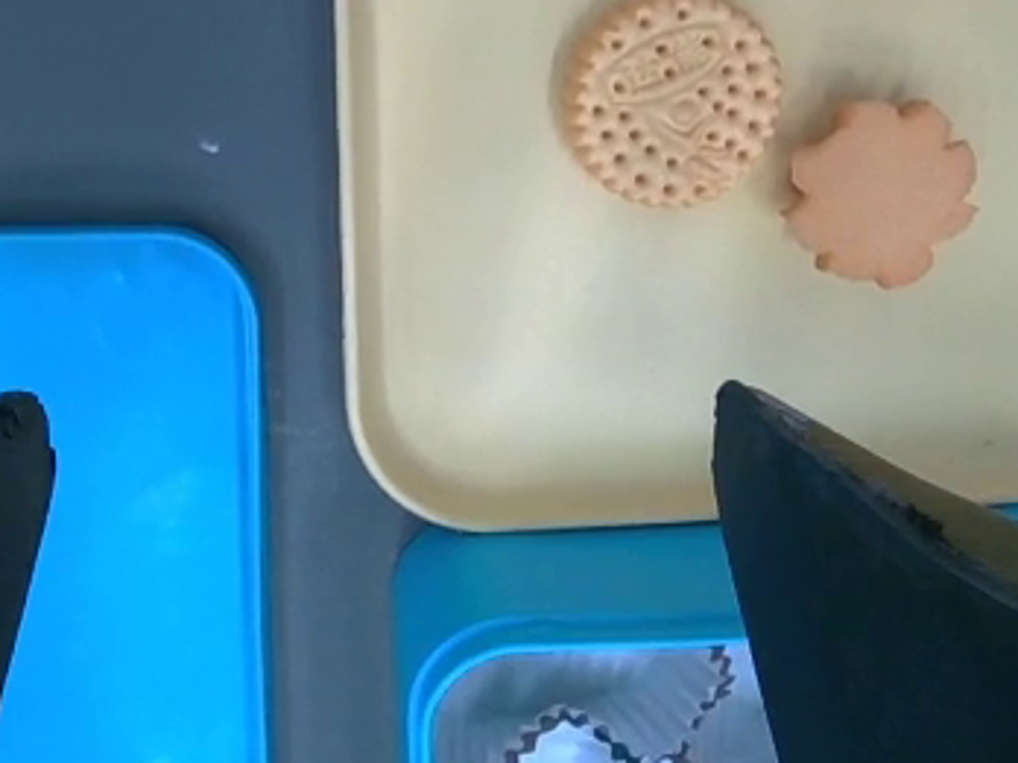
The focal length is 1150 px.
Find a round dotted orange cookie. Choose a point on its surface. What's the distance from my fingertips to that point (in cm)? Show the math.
Where the fingertips would meet: at (376, 417), depth ≈ 14.9 cm
Round dotted orange cookie: at (677, 80), depth ≈ 25.3 cm
Forward = object depth - fingertip depth = 25.3 - 14.9 = 10.4 cm
Right of the fingertips ≈ 6.7 cm
Down from the fingertips ≈ -6.1 cm
Total distance = √(forward² + right² + down²) = √(10.4² + 6.7² + (-6.1)²) = 13.8 cm
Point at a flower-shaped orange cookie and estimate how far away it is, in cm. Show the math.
Position in the image: (884, 182)
Opposite edges: (817, 258), (949, 126)
Span in pixels = √((949 - 817)² + (258 - 126)²) = 187 px
True span ≈ 4.2 cm
Depth = focal length · true span / span in pixels = 1150 · 4.2 / 187 = 25.8 cm
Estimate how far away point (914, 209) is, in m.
0.259
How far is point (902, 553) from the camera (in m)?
0.093
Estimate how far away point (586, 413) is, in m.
0.279
